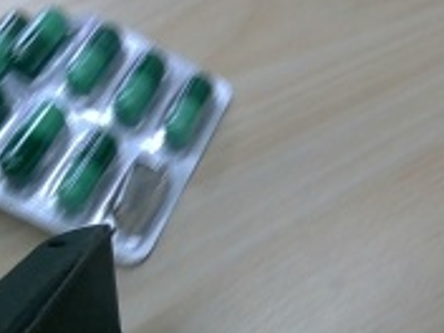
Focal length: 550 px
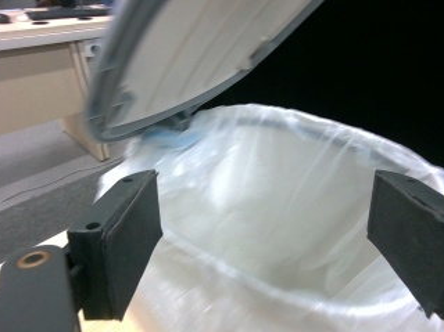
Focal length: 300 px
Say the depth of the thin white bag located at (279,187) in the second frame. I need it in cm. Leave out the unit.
30.8
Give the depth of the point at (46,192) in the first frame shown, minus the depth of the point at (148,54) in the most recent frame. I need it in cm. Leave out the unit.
-3.0
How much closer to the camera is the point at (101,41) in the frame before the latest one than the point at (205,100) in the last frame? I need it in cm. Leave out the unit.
12.7
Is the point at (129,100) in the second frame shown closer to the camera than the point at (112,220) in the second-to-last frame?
no
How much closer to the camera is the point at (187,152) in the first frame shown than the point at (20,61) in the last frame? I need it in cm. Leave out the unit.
114.7
